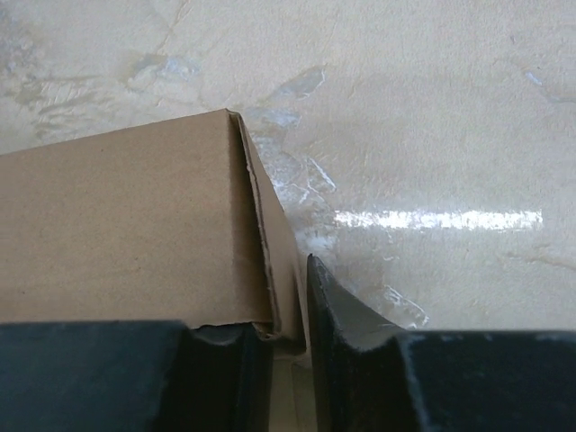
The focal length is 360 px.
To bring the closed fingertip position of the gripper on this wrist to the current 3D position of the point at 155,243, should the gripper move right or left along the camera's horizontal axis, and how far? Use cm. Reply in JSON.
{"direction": "left", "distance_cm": 3.2}

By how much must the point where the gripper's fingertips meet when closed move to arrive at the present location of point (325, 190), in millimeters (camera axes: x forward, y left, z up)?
(37, -17, 34)

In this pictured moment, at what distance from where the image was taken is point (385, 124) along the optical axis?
0.18 metres

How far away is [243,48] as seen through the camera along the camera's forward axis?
20.3cm

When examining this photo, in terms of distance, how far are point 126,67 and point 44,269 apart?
6.77 inches

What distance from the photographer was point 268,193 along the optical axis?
0.369 feet

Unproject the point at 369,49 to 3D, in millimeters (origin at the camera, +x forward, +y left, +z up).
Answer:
(190, -40, 93)

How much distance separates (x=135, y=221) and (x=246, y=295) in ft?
0.11

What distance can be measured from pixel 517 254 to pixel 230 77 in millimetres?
177

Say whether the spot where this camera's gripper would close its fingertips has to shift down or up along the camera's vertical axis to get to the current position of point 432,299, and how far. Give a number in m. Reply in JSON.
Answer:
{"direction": "down", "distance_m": 0.020}

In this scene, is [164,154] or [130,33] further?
[130,33]

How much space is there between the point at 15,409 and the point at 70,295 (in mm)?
63

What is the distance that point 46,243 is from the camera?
9.0 cm

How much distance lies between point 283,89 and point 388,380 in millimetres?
186

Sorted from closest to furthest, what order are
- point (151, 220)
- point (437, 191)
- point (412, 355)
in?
point (412, 355) → point (151, 220) → point (437, 191)

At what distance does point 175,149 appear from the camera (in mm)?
93

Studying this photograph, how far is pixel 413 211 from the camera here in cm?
17.7

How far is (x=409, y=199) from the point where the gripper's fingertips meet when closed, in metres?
0.07

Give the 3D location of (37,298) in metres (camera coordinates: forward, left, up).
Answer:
(0.085, 0.063, -0.019)

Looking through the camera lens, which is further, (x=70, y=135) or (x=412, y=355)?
(x=70, y=135)

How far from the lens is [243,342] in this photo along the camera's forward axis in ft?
0.20

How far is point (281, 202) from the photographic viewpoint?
189 mm

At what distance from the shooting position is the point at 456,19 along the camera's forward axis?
18.4 centimetres

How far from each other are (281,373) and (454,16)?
0.667ft

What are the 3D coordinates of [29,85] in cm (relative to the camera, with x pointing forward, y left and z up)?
(22.7, 17.3, 8.9)

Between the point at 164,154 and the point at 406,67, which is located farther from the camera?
the point at 406,67

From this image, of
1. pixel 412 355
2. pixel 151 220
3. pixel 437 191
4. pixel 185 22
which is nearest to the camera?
pixel 412 355
